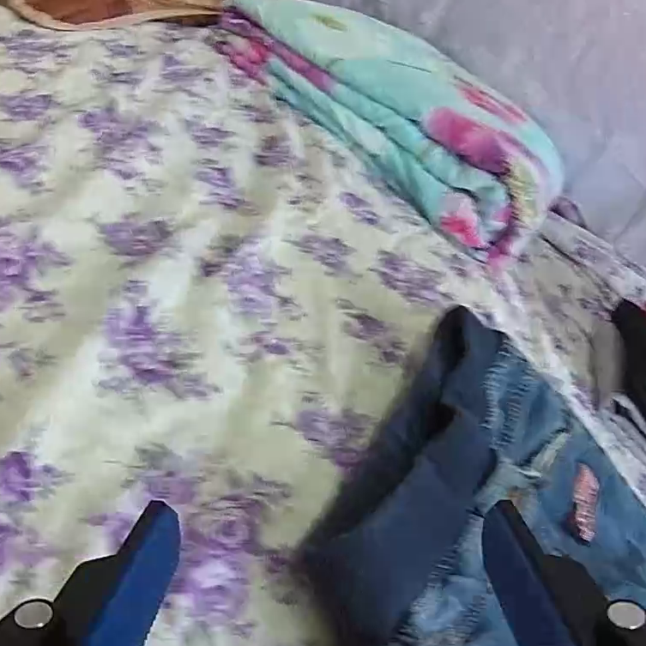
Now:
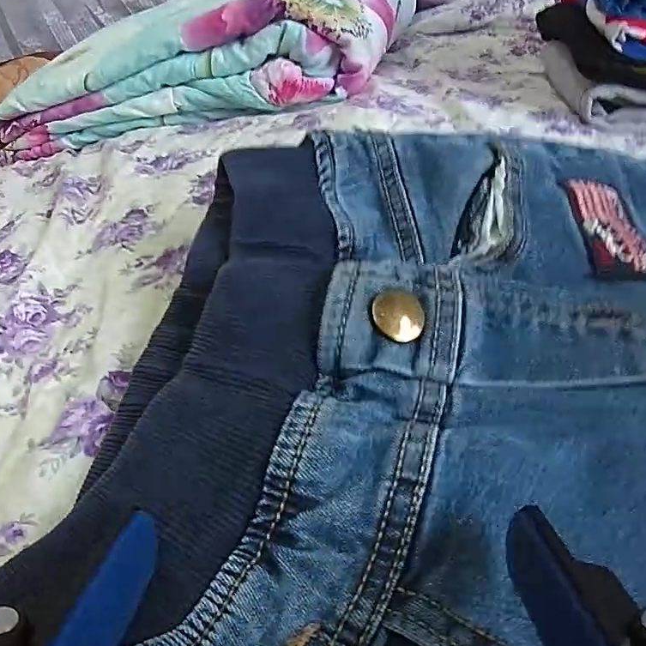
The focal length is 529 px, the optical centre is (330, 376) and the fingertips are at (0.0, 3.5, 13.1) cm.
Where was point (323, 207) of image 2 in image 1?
[484, 387]
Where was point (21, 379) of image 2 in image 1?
[249, 334]
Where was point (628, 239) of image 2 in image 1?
[587, 517]
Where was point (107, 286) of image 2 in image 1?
[323, 306]
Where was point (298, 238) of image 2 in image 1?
[476, 404]
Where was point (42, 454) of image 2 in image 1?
[292, 435]
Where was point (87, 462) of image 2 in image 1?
[335, 473]
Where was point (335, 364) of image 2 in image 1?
[482, 508]
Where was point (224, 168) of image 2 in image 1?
[463, 323]
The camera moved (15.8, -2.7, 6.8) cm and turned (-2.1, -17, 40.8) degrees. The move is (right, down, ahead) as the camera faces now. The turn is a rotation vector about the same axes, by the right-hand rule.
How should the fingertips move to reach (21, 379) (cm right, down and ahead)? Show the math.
In image 1: (249, 334)
Lens distortion: too large to triangulate
Depth by eye ≈ 19.6 cm
Right of the camera ≈ -13.0 cm
Down from the camera ≈ 0.1 cm
Offset = (right, down, depth) - fingertips = (-13.0, 0.1, 19.6) - (0.0, 3.5, 13.1) = (-13.0, -3.4, 6.5) cm
Between the fingers? no
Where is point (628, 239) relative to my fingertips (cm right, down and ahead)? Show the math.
In image 1: (587, 517)
Lens distortion: too large to triangulate
Depth by eye ≈ 20.4 cm
Right of the camera ≈ 13.4 cm
Down from the camera ≈ -6.1 cm
Offset = (right, down, depth) - fingertips = (13.4, -6.1, 20.4) - (0.0, 3.5, 13.1) = (13.4, -9.6, 7.3) cm
Between the fingers? no
